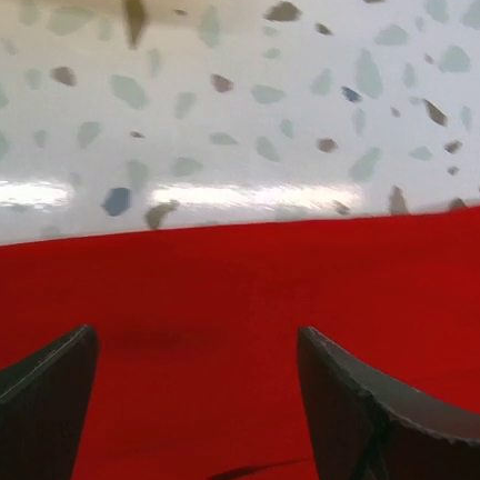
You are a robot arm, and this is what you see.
fingertips → the red cloth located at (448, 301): 17.3 cm
